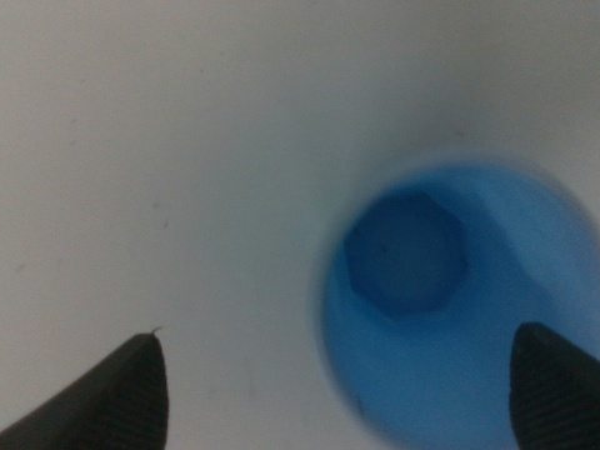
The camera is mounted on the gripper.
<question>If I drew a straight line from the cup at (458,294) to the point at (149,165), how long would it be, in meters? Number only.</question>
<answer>0.121</answer>
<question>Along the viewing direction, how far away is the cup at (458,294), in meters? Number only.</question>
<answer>0.206</answer>
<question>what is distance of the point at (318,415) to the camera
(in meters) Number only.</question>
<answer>0.210</answer>
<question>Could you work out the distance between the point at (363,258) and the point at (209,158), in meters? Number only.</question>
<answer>0.066</answer>
